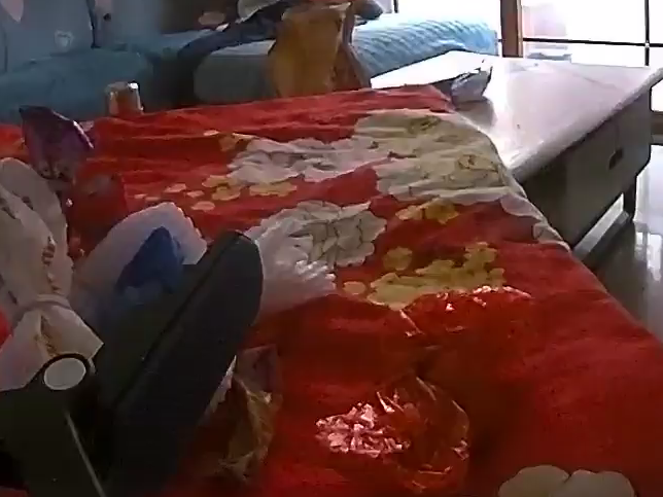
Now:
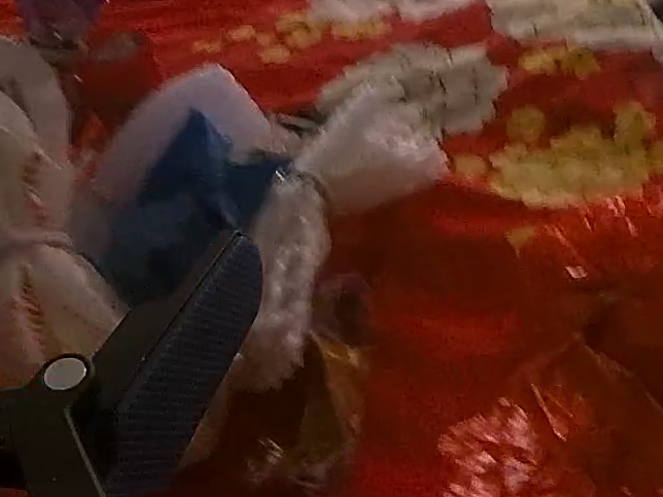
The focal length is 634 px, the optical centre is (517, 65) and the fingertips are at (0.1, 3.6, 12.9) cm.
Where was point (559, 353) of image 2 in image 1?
[396, 379]
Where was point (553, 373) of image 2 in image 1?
[392, 390]
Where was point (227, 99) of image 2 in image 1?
[180, 226]
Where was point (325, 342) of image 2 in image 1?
[247, 386]
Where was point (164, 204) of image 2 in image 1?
[138, 289]
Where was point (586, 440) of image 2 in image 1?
[409, 422]
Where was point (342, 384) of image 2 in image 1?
[259, 412]
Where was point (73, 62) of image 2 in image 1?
[67, 191]
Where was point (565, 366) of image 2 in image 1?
[401, 388]
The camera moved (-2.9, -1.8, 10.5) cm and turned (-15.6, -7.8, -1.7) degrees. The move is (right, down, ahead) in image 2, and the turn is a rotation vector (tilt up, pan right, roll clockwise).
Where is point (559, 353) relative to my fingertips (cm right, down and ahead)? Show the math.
In image 1: (396, 379)
Lens distortion: too large to triangulate
Estimated depth ≈ 15.5 cm
Right of the camera ≈ 1.1 cm
Down from the camera ≈ 7.6 cm
From the fingertips = (right, down, depth) - fingertips = (1.1, 7.6, 15.5) - (0.1, 3.6, 12.9) = (1.0, 4.0, 2.6) cm
Between the fingers? no
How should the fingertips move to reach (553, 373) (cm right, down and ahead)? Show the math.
In image 1: (392, 390)
Lens distortion: too large to triangulate
Estimated depth ≈ 14.8 cm
Right of the camera ≈ 0.9 cm
Down from the camera ≈ 7.8 cm
From the fingertips = (right, down, depth) - fingertips = (0.9, 7.8, 14.8) - (0.1, 3.6, 12.9) = (0.8, 4.2, 1.9) cm
Between the fingers? no
